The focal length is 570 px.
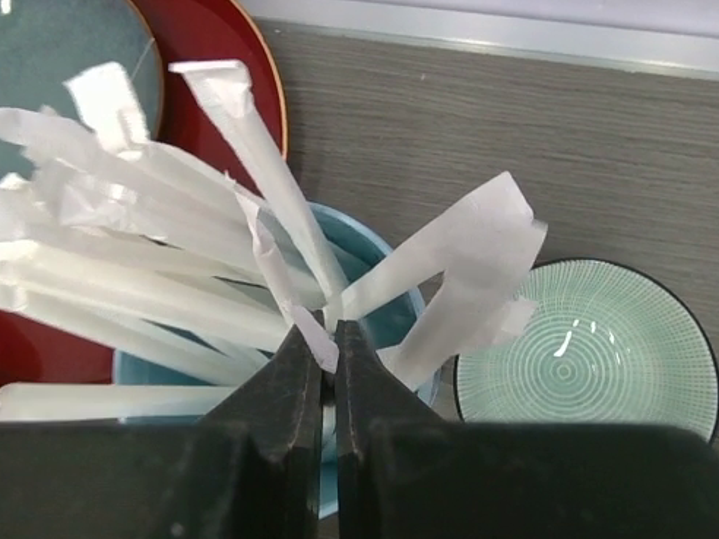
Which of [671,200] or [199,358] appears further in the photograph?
[671,200]

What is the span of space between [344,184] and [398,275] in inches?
7.97

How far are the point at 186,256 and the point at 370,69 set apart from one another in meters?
0.24

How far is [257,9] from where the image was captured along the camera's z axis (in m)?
0.39

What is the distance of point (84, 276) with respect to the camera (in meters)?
0.14

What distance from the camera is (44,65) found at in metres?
0.38

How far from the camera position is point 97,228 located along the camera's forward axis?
0.465ft

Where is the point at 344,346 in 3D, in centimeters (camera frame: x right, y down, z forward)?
(-0.3, 1.6, 11.8)

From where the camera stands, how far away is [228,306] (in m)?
0.16

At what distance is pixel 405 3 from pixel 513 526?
39.9cm

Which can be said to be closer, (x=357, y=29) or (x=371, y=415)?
(x=371, y=415)

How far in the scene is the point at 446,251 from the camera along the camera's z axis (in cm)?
14.6

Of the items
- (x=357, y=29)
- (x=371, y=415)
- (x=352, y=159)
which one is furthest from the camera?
(x=357, y=29)

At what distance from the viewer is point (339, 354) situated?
0.11 metres

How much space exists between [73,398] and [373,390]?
95 mm

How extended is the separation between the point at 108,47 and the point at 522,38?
26.9cm

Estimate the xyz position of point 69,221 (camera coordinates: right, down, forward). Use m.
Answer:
(-0.071, -0.012, 0.136)

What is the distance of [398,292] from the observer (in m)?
0.16

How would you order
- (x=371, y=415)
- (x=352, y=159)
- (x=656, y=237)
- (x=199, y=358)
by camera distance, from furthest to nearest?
(x=352, y=159) → (x=656, y=237) → (x=199, y=358) → (x=371, y=415)

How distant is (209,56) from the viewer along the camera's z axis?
0.37 metres

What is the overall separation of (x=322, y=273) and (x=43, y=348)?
0.27 metres

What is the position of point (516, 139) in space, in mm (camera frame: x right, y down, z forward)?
(92, -76, 339)
